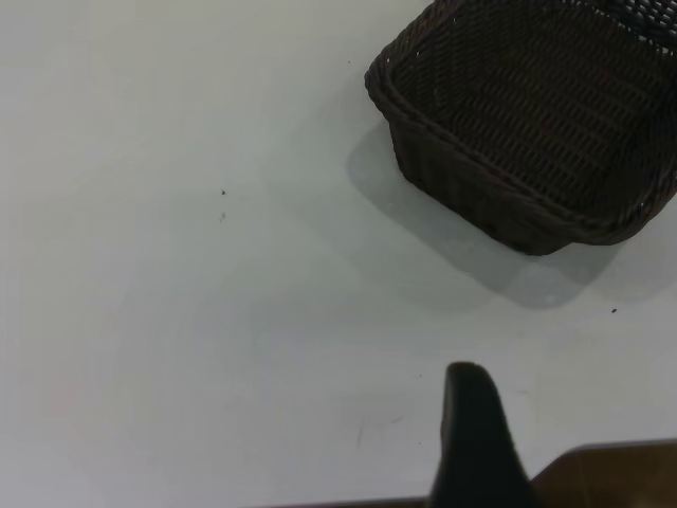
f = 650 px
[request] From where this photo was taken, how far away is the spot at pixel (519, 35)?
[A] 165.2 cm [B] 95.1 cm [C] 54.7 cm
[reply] C
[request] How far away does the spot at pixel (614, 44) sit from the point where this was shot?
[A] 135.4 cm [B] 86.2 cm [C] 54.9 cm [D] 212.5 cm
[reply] C
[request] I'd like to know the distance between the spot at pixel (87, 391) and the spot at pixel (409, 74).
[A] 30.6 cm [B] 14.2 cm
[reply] A
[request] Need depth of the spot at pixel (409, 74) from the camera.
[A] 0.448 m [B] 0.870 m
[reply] A
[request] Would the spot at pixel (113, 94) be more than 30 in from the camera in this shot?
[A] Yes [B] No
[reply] B
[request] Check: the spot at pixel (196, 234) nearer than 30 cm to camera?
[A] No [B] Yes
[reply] A
